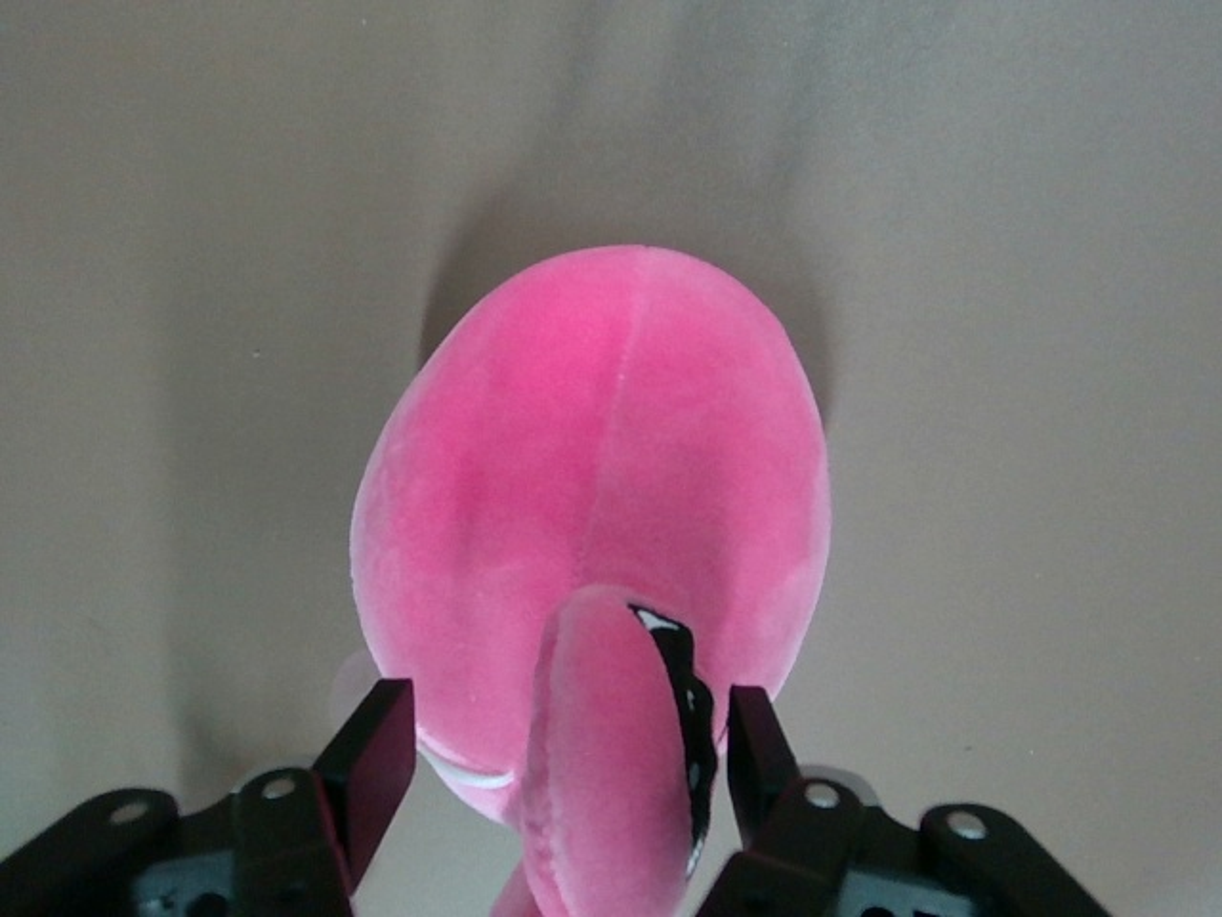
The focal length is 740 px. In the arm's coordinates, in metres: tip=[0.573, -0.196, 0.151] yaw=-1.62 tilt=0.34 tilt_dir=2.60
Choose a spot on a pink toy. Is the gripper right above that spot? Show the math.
Pink toy: at (594, 480)
Spot straight below the gripper: (649, 482)
Gap right in the picture ≈ 0.002 m
Gap up in the picture ≈ 0.053 m
Picture right, in the arm's axes = (cos(yaw), sin(yaw)) = (cos(-1.62), sin(-1.62)) = (-0.049, -0.999)
Picture up, in the arm's axes = (-sin(yaw), cos(yaw)) = (0.999, -0.049)
Move = gap right * picture right + gap up * picture up = 0.002 * (-0.049, -0.999) + 0.053 * (0.999, -0.049) = (0.053, -0.005) m
Target = tip + move = (0.573, -0.196) + (0.053, -0.005) = (0.626, -0.201) m
Length of the move = sqrt(0.053^2 + (-0.005)^2) = 0.053 m
Lined up (within 0.02 m)? 0.053 >= 0.02, so no
